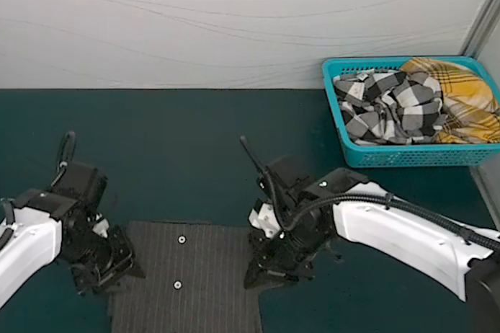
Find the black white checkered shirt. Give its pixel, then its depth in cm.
(379, 105), 112.0 cm
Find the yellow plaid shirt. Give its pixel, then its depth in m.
(472, 115), 1.055 m
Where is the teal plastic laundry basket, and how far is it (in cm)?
(456, 156), 105.9 cm
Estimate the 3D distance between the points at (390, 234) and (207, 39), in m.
0.717
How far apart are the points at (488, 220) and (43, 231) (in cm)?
87.5
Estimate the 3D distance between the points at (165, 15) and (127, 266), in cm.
56.6
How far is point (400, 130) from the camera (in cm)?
107.3
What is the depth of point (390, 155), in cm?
105.8
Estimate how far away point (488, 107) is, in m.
1.074
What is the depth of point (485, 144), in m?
1.035
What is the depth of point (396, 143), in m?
1.074
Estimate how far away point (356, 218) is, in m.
0.611
